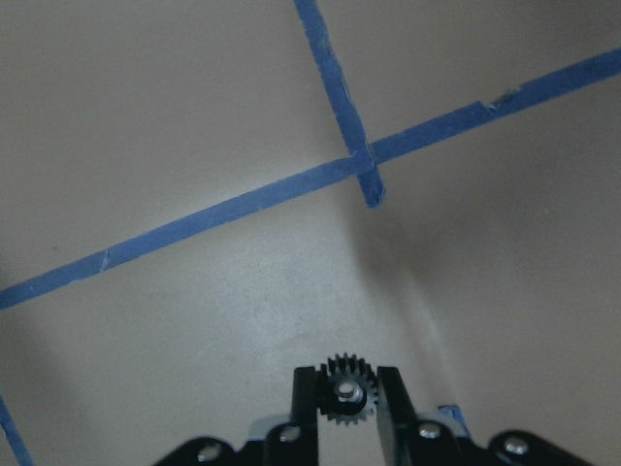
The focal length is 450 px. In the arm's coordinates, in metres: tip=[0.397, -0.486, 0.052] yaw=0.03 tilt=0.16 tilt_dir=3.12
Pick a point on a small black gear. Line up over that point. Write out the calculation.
Small black gear: pixel (347, 381)
Where the gripper would land: (345, 395)
Offset right in the image ≈ 0.002 m
Offset up in the image ≈ 0.010 m
Image right, in the arm's axes = (cos(yaw), sin(yaw)) = (cos(0.03), sin(0.03)) = (1.000, 0.030)
Image up, in the arm's axes = (-sin(yaw), cos(yaw)) = (-0.030, 1.000)
Move = offset right · image right + offset up · image up = 0.002 · (1.000, 0.030) + 0.010 · (-0.030, 1.000) = (0.002, 0.010) m
New position = tip + move = (0.397, -0.486) + (0.002, 0.010) = (0.399, -0.476) m
Length of the move = √(0.002² + 0.010²) = 0.010 m
Already lined up (within 0.02 m)? 0.010 < 0.02, so yes
